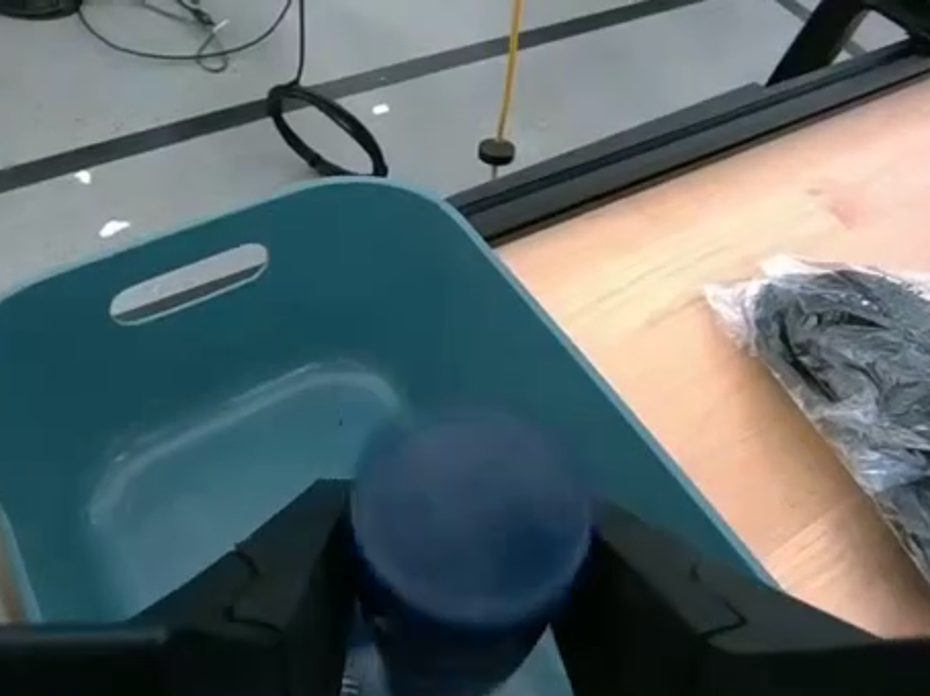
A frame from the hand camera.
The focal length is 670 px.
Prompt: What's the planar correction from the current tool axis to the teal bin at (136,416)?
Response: 8.8 cm left; 2.9 cm down.

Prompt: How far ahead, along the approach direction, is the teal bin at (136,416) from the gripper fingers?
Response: 9.7 cm.

